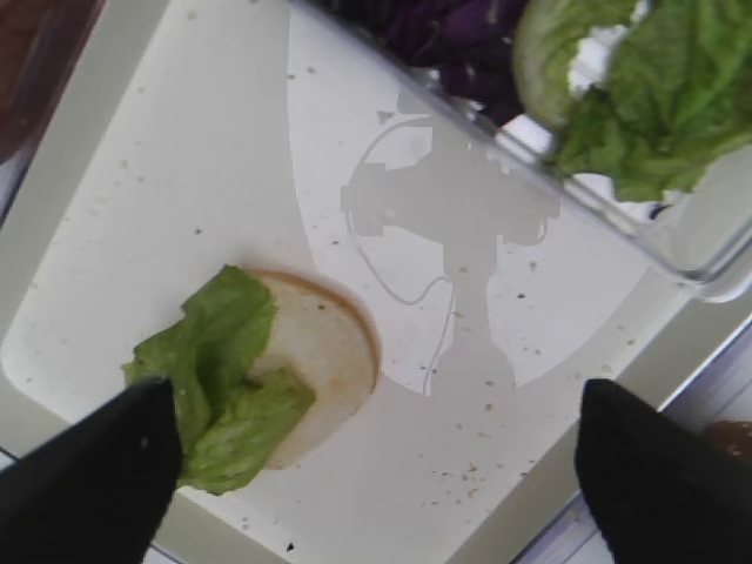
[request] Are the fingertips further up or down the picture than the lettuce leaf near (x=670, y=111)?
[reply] down
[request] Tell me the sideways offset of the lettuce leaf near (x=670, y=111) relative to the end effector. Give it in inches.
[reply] right: 3.8
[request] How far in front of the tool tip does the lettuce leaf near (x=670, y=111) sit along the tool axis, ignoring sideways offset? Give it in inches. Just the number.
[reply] 3.8
